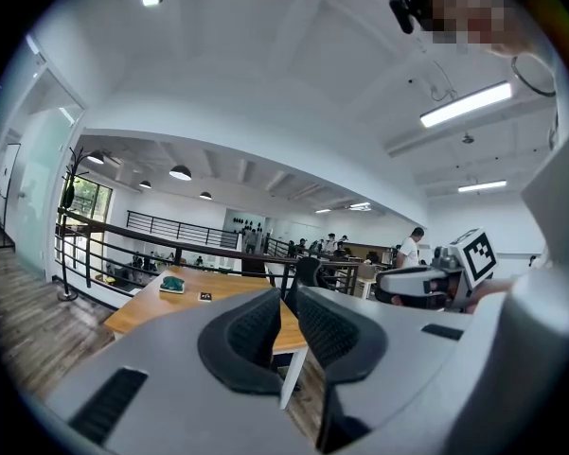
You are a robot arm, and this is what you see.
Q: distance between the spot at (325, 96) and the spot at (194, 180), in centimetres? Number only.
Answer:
631
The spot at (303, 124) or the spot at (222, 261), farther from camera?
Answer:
spot at (222, 261)
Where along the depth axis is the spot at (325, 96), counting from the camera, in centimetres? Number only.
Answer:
186
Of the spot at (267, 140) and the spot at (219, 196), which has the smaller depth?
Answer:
spot at (267, 140)
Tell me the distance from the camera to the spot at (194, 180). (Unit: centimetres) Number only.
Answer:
583
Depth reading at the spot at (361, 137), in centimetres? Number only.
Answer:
233
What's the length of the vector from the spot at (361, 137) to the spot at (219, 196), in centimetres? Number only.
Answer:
622
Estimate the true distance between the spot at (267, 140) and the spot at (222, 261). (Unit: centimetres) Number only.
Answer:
676
